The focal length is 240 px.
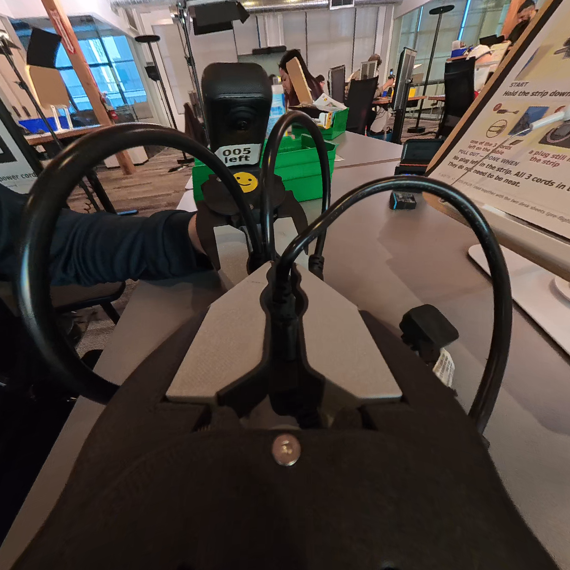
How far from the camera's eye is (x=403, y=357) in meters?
0.07

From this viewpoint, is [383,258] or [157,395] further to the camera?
[383,258]

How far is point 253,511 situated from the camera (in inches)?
1.64

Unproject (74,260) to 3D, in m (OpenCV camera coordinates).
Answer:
(-0.293, -0.035, 0.333)

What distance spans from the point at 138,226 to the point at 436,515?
372 millimetres

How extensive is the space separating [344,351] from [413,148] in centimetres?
58.8

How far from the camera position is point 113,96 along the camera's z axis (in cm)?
483.6

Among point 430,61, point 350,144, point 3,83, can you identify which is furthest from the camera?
point 430,61

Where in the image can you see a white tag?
(444, 367)

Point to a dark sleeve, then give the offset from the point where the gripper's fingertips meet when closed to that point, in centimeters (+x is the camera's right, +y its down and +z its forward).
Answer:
(107, 244), offset (-23.6, -4.1, 16.7)

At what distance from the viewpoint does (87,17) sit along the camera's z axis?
4196mm

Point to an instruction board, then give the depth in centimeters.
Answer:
(509,148), 21.3 centimeters

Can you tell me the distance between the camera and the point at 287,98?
154.8 cm

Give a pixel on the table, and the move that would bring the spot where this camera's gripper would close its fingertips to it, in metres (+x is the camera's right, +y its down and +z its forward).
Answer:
(385, 246), offset (0.147, -0.042, 0.198)

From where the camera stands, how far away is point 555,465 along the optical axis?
0.466ft

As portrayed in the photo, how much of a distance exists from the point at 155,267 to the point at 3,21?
6829 millimetres

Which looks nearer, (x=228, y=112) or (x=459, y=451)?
(x=459, y=451)

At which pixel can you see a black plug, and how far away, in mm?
(428, 331), 174 mm

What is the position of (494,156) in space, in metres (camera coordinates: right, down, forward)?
(0.195, -0.120, 0.223)

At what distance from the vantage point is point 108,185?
3.99 m

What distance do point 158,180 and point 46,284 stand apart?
15.767 feet

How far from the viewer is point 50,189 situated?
2.67 inches
